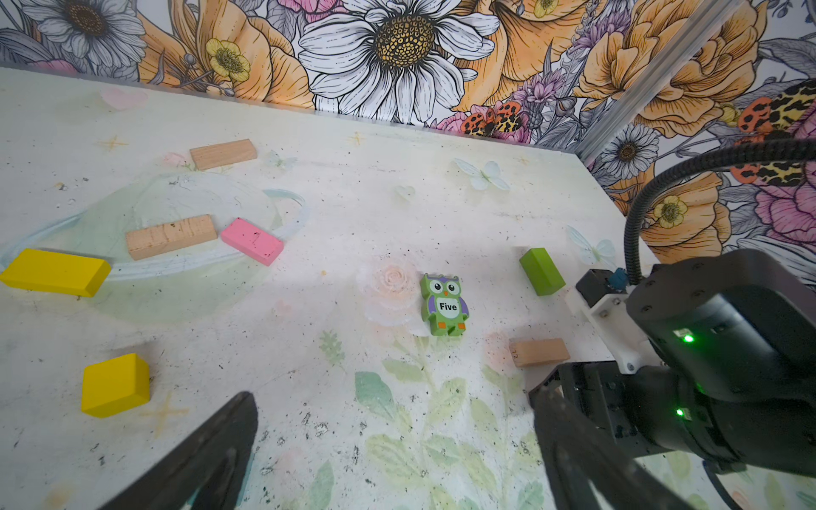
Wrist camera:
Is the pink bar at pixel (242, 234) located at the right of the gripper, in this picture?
No.

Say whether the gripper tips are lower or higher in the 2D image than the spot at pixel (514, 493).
Higher.

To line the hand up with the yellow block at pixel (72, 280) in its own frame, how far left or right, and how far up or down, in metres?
0.283 to the left / 0.051 down

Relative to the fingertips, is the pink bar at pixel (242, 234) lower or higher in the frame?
Higher.

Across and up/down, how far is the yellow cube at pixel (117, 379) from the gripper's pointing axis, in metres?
0.204 to the left / 0.090 down

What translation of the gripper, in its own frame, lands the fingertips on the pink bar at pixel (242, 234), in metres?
0.171 to the left / 0.047 down / 0.235 forward

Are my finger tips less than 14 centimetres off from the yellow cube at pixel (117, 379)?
No.

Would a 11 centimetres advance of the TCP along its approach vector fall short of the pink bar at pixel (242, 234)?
Yes.

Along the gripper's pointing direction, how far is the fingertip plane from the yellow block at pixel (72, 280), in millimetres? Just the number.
154

